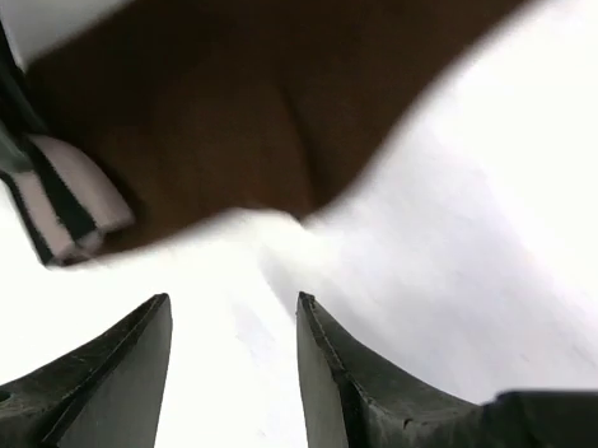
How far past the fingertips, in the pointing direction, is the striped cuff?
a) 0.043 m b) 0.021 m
a
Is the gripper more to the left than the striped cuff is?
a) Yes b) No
b
